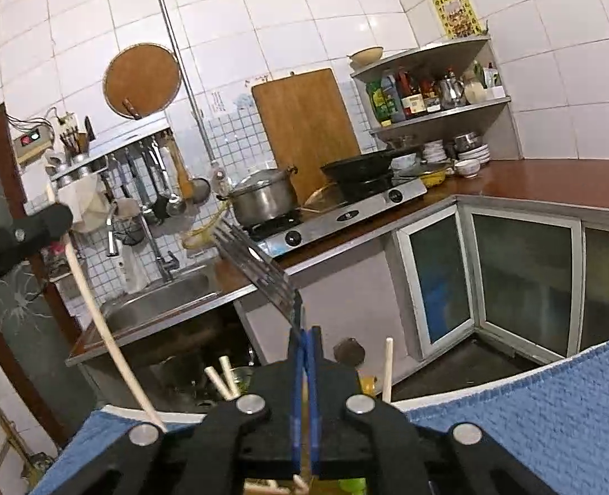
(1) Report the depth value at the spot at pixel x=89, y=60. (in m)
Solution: I'd say 1.22 m.
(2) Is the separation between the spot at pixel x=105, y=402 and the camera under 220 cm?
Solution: Yep
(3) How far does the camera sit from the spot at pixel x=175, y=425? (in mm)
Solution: The camera is 493 mm from the spot at pixel x=175, y=425.
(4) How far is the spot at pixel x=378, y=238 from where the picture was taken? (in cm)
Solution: Depth: 125 cm.
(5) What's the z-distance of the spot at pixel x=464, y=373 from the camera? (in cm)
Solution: Looks like 132 cm.
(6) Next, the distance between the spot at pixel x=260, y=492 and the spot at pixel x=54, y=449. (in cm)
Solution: Around 216 cm, point to point.
